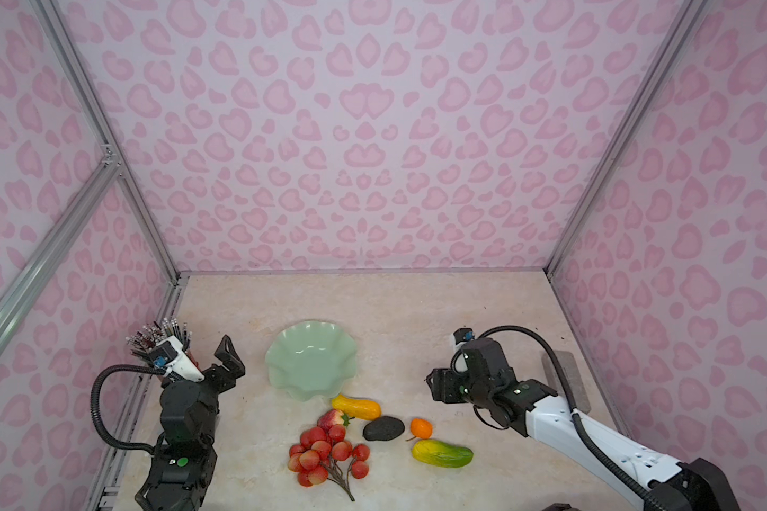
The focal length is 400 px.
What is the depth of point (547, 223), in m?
1.144
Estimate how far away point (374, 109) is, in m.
0.908
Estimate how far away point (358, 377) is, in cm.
99.6
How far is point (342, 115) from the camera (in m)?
0.912
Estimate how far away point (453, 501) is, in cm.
81.4
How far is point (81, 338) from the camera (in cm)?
86.4
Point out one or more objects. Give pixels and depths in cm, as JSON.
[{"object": "aluminium diagonal frame bar", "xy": [104, 173], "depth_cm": 89.3}]
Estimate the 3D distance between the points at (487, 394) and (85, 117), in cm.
100.1
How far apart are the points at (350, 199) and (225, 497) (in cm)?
78.2
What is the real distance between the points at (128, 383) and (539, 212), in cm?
121.2
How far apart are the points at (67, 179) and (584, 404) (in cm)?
122.9
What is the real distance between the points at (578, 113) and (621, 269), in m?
0.389
